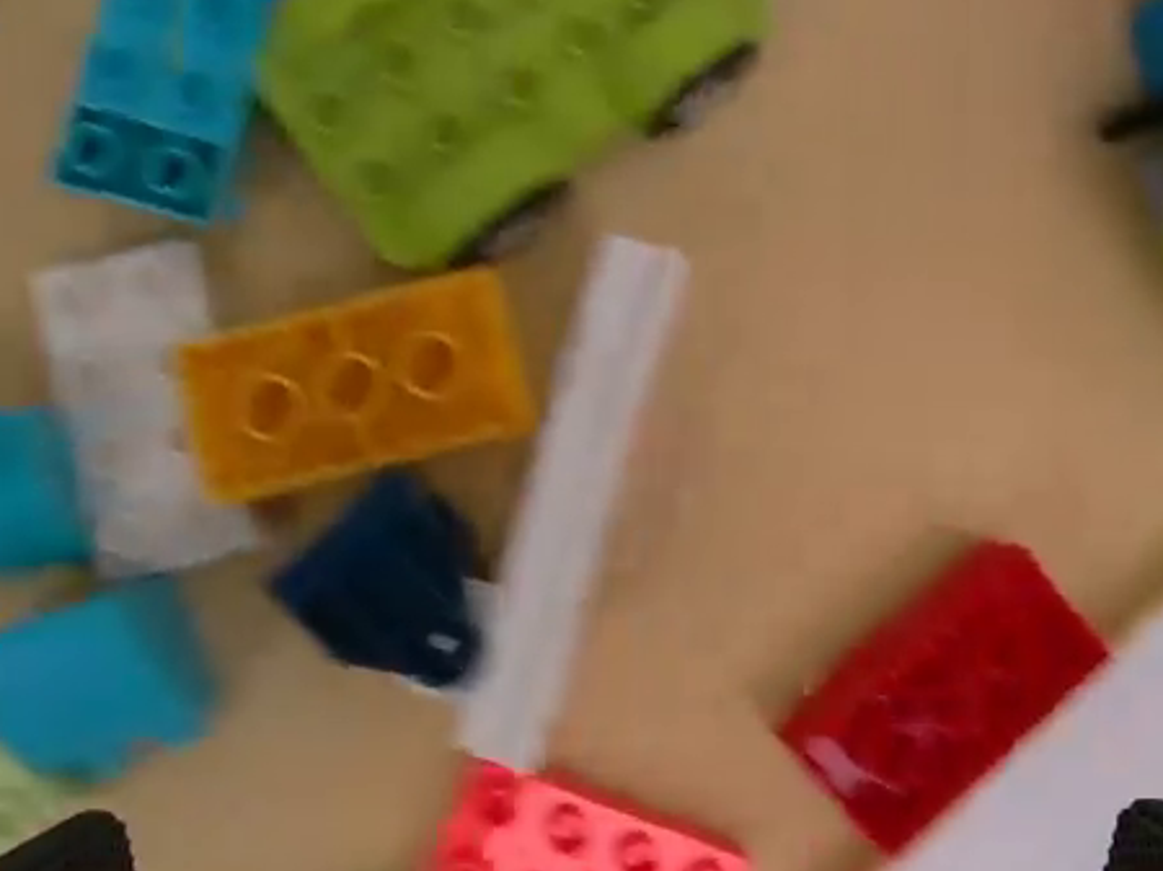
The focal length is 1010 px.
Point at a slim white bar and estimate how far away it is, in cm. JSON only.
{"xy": [575, 502], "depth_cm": 18.3}
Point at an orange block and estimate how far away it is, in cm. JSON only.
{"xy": [360, 386], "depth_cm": 19.7}
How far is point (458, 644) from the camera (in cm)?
18.5
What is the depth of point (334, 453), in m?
0.20
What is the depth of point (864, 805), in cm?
20.7
